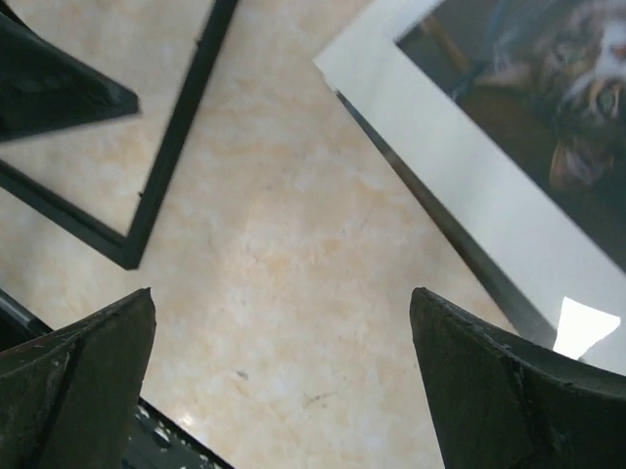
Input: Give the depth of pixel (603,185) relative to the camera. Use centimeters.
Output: 26 centimeters
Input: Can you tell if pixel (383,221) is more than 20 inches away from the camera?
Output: no
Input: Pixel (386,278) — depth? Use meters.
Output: 0.31 meters
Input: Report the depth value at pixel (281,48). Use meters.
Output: 0.34 meters
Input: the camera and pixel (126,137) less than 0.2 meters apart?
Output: no
